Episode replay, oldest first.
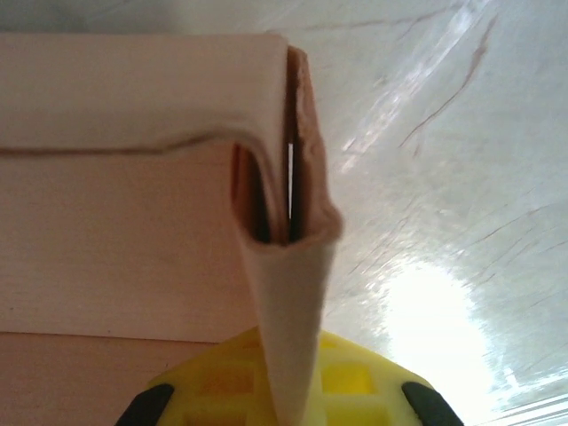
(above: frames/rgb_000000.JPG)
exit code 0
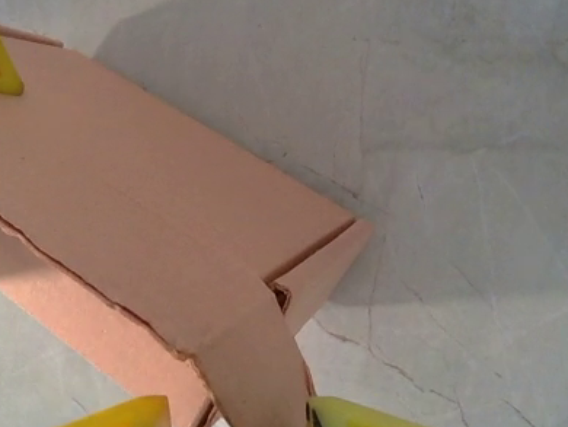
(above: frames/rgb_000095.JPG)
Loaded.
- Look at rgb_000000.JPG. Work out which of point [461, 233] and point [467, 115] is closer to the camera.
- Point [467, 115].
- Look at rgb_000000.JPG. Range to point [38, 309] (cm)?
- 11.1 cm.
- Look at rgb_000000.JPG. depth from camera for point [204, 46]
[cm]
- 6.0 cm.
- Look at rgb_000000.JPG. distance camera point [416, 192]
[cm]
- 9.4 cm.
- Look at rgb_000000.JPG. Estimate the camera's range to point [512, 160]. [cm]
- 8.7 cm.
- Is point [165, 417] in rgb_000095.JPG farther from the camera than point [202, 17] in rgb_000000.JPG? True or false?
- True.
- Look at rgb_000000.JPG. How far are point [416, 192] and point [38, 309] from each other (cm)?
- 12.1 cm.
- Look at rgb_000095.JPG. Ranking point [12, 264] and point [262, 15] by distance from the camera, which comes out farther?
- Point [262, 15].
